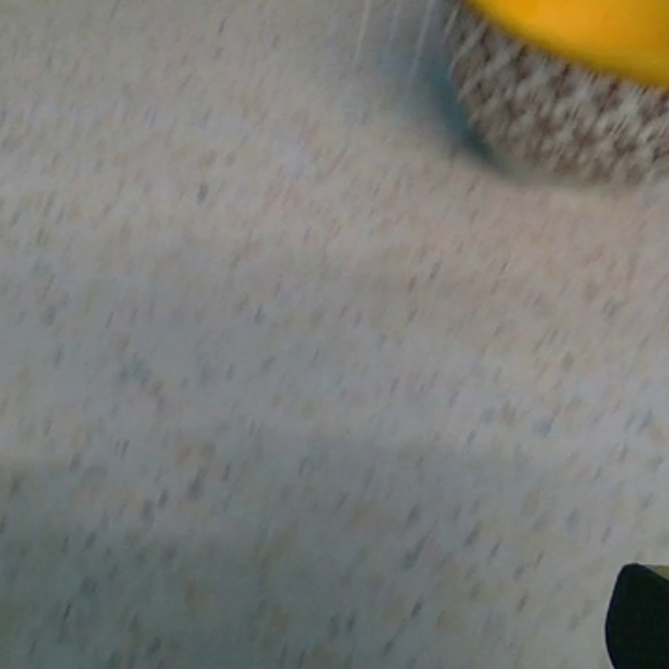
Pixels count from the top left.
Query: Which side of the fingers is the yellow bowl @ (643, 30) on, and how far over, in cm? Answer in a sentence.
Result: Measured left/right from the fingertips, the yellow bowl @ (643, 30) sits 13.2 cm to the right.
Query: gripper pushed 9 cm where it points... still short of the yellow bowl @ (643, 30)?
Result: yes
